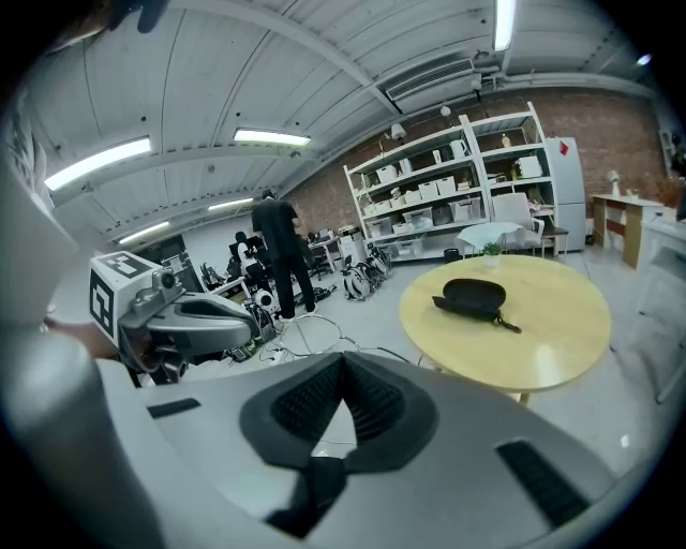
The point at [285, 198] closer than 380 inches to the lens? Yes
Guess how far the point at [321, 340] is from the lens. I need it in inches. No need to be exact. Approximately 61 inches
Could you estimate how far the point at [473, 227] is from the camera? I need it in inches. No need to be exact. Approximately 49 inches
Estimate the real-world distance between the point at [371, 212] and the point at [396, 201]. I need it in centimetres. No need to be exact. Approximately 49 centimetres
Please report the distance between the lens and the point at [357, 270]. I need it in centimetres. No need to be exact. Approximately 210 centimetres
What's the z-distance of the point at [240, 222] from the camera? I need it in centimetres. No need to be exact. Approximately 498 centimetres
